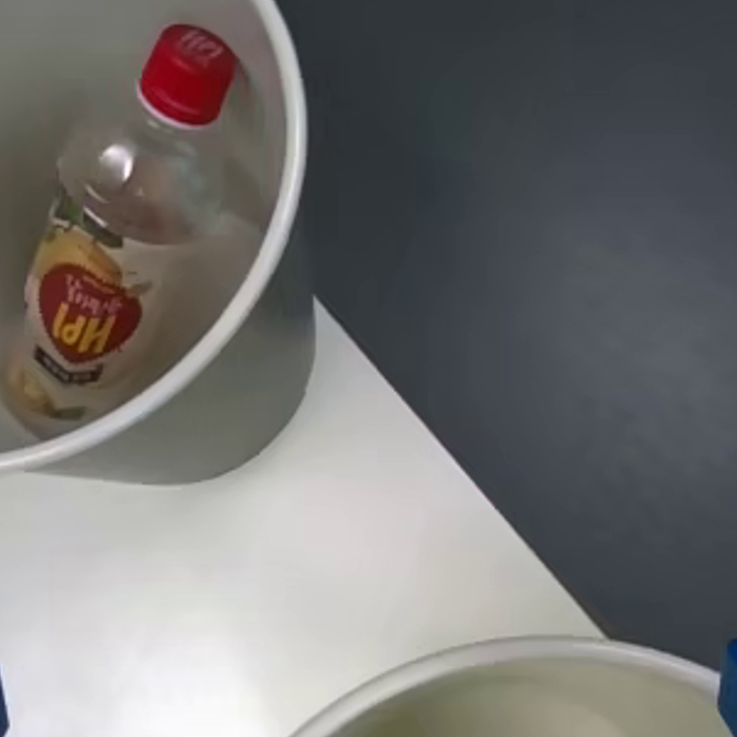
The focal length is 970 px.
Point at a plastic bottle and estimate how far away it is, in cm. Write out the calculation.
Location: (118, 236)
Edges: (52, 211), (186, 250)
Size in pixels = sqrt((186 - 52)^2 + (250 - 211)^2) = 140 px
Physical size ≈ 5.7 cm
Distance from the camera = focal length * physical size / size in pixels = 970 * 5.7 / 140 = 39.5 cm
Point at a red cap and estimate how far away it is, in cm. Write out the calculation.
Location: (187, 74)
Edges: (167, 118), (210, 33)
Size in pixels = sqrt((210 - 167)^2 + (118 - 33)^2) = 95 px
Physical size ≈ 3.7 cm
Distance from the camera = focal length * physical size / size in pixels = 970 * 3.7 / 95 = 37.8 cm
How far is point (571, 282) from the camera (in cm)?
128.7
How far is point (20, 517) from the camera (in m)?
0.516
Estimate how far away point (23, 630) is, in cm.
50.2
